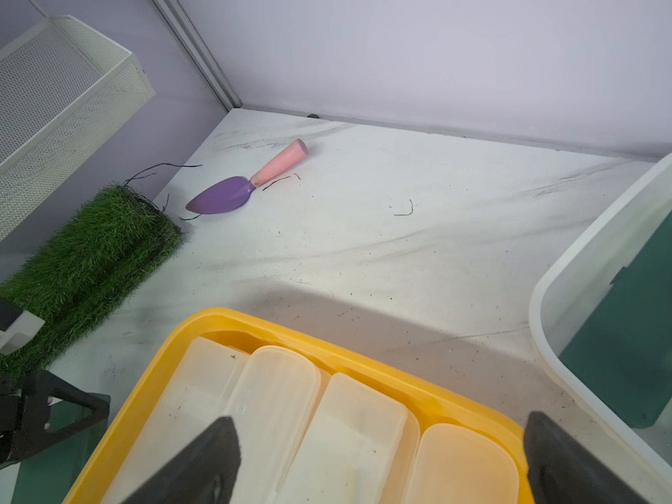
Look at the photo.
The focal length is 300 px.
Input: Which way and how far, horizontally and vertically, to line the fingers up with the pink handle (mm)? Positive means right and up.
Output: -128, +22
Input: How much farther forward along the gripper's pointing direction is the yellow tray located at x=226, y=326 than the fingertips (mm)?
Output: 176
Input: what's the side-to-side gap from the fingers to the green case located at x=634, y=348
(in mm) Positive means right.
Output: +204
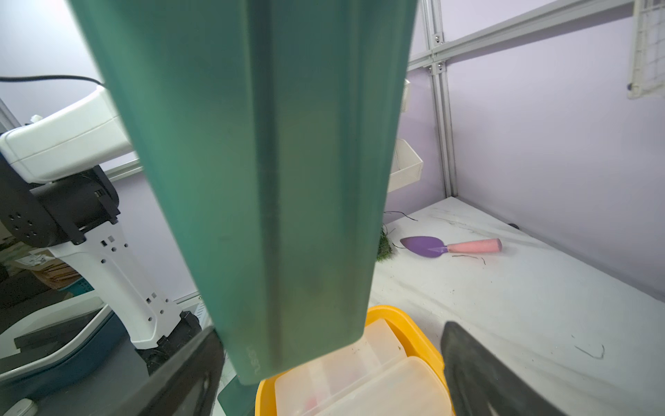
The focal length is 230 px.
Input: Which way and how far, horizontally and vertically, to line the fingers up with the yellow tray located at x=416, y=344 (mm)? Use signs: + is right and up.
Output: +125, -230
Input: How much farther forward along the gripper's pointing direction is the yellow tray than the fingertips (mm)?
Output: 154
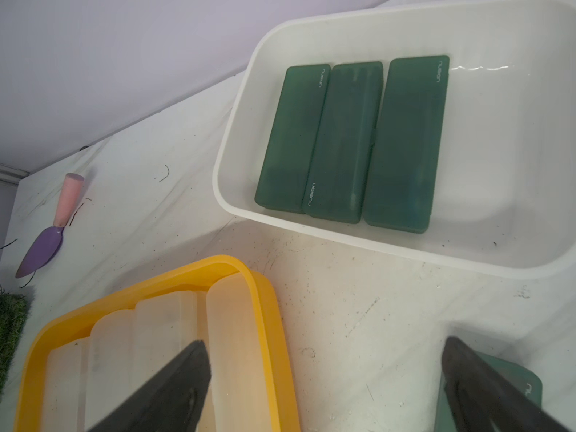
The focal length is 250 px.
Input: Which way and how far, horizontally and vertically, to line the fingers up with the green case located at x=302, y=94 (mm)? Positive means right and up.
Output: -29, +73
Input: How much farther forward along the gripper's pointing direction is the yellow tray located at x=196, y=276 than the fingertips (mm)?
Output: 156
